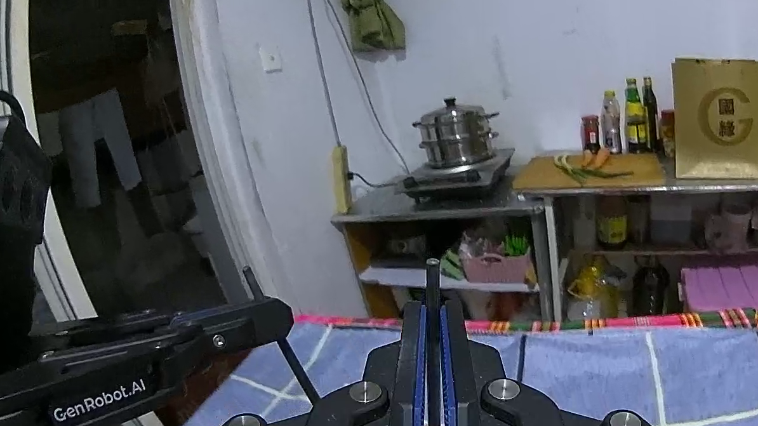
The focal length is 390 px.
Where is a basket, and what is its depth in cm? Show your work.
Location: (492, 266)
Edges: (463, 269), (531, 267)
Apparent size = √((531 − 463)² + (269 − 267)²) = 68 px
Physical size ≈ 22.1 cm
Distance = focal length × physical size ÷ apparent size = 390 × 22.1 ÷ 68 = 126.8 cm
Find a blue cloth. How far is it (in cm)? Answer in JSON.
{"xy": [711, 389], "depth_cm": 31.6}
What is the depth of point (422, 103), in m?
1.621
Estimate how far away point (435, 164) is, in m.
1.327
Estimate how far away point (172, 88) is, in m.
2.379
